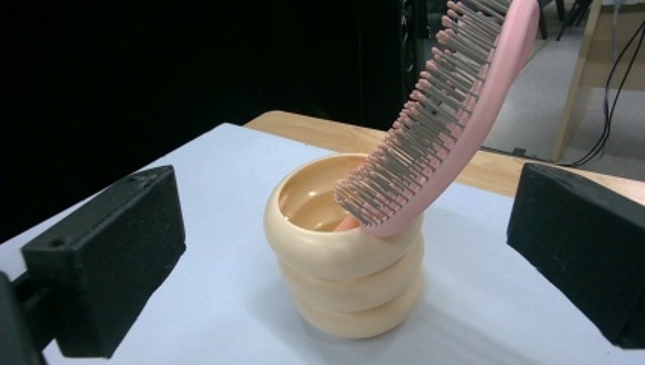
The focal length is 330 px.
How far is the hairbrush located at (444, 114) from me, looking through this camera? ~117 millimetres
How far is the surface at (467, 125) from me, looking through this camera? ~111 millimetres
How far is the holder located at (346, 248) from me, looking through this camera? ~177 millimetres
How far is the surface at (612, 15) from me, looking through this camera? ~1038 millimetres
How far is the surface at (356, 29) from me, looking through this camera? ~1226 millimetres
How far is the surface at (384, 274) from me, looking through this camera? ~194 millimetres
